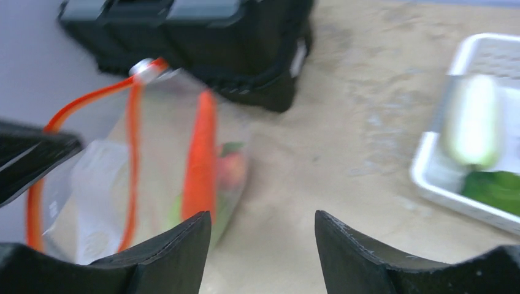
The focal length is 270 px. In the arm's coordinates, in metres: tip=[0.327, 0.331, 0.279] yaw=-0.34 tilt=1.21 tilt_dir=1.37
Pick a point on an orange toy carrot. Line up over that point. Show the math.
Orange toy carrot: at (199, 191)
Spot straight below the gripper: (327, 252)
Gap right in the picture: about -0.119 m
Gap up in the picture: about 0.060 m
Picture right, in the arm's axes = (cos(yaw), sin(yaw)) = (cos(-0.34), sin(-0.34)) = (0.943, -0.333)
Picture up, in the arm's axes = (-sin(yaw), cos(yaw)) = (0.333, 0.943)
Move = gap right * picture right + gap up * picture up = -0.119 * (0.943, -0.333) + 0.060 * (0.333, 0.943) = (-0.092, 0.096) m
Target = tip + move = (0.327, 0.331) + (-0.092, 0.096) = (0.235, 0.427) m
Length of the move = sqrt((-0.092)^2 + 0.096^2) = 0.133 m
Lined up to begin with (within 0.02 m)? 0.133 >= 0.02, so no
